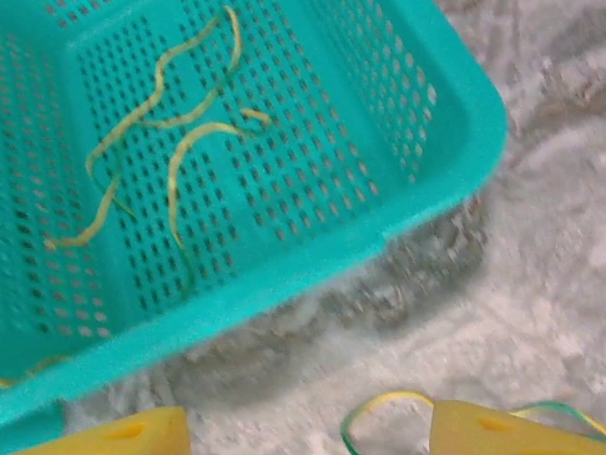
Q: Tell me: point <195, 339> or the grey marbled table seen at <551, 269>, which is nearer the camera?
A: point <195, 339>
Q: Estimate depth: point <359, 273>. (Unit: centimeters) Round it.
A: approximately 28 cm
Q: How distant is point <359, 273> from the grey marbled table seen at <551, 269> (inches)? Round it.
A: approximately 4 in
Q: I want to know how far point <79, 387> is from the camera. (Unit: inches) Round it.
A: approximately 7 in
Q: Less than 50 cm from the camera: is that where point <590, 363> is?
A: yes
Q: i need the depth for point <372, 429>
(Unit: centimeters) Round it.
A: approximately 25 cm
